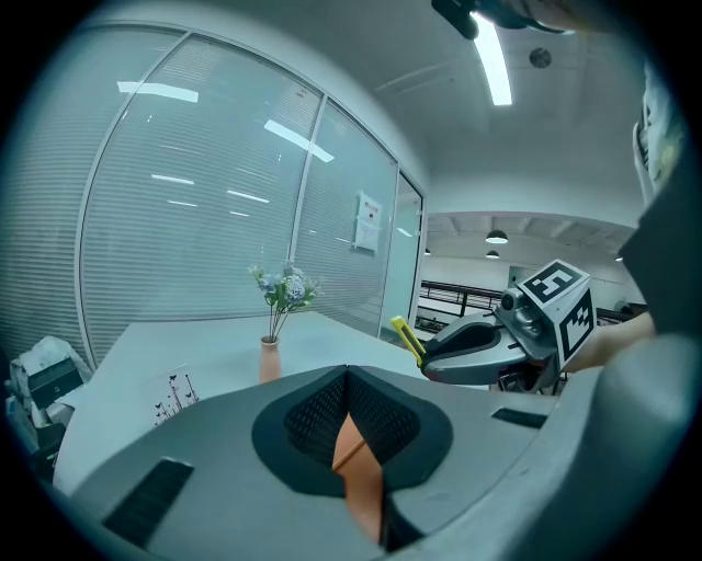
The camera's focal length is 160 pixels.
**Question:** How far off is the surface at (358, 341) from whoever took this picture? A rough figure will do. Use a full sentence.
**Answer:** The range from the camera to the surface at (358, 341) is 709mm.

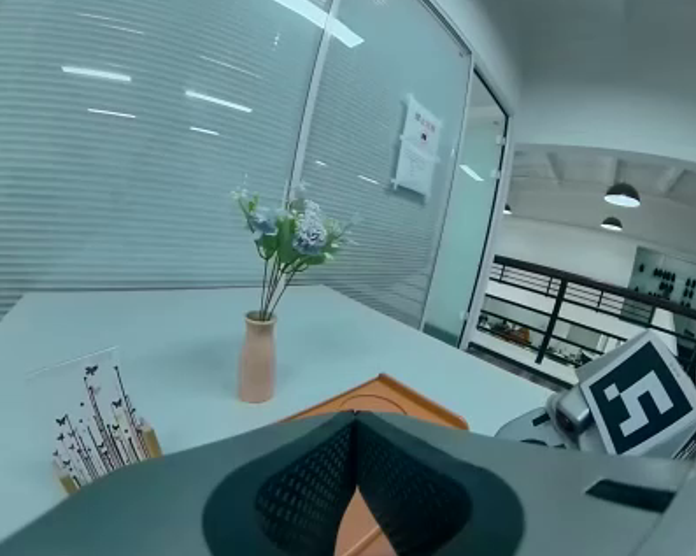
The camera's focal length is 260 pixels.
**Question:** How far off is the orange box at (388, 397) from whoever took this picture? A rough figure will do. Use a full sentence.
**Answer:** The range from the camera to the orange box at (388, 397) is 324mm.

